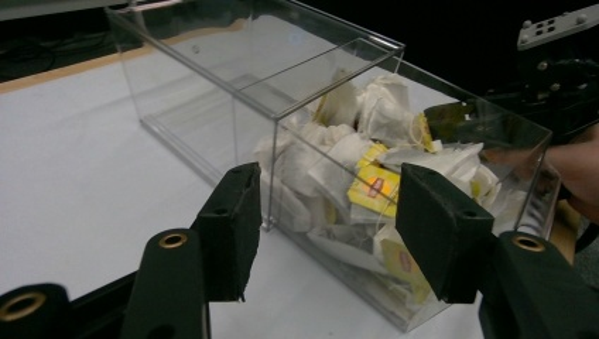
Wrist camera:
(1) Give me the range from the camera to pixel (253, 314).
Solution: Roughly 22.9 centimeters.
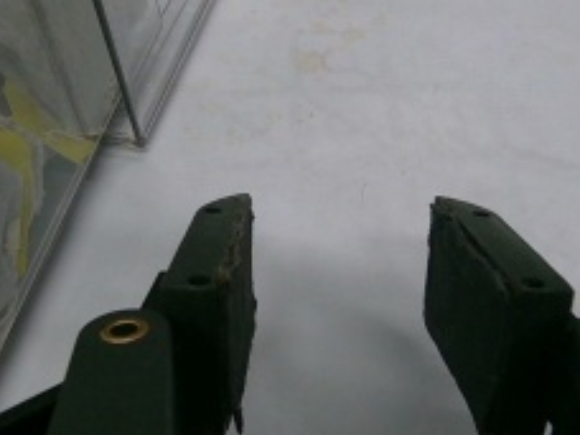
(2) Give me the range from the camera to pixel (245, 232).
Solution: Roughly 9.3 centimeters.
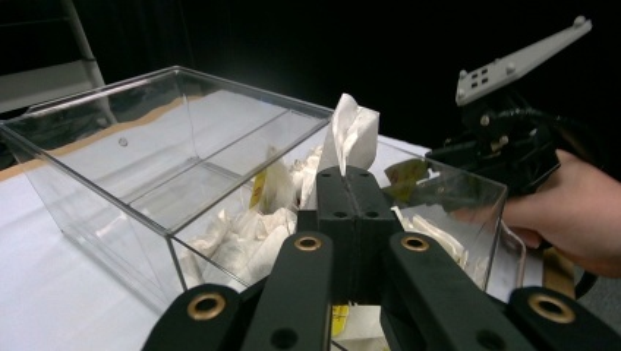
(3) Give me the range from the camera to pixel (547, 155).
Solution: Roughly 27.8 centimeters.
